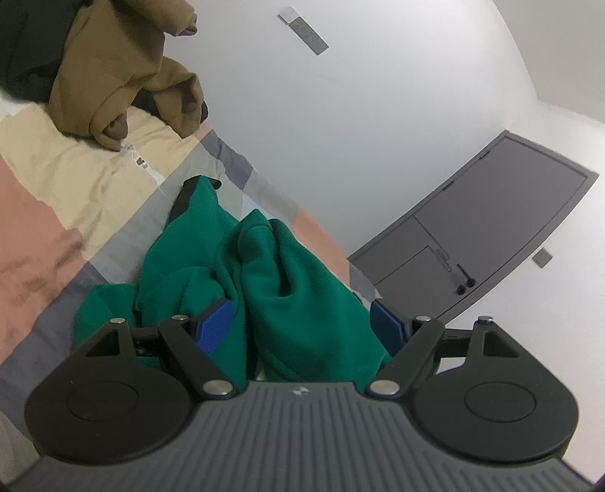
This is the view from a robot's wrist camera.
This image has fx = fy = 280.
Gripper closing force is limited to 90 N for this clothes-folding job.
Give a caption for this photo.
A robot gripper faces rumpled clothes on a bed with multicoloured bedding in a white-walled room.

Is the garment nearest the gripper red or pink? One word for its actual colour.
Green

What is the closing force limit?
The closing force limit is 90 N.

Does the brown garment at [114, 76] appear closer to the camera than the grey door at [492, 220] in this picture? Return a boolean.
True

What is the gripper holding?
The gripper's jaws are open and it doesn't appear to be gripping anything.

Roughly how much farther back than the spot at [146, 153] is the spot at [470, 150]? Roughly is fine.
56 inches.

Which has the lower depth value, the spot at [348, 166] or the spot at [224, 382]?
The spot at [224, 382].

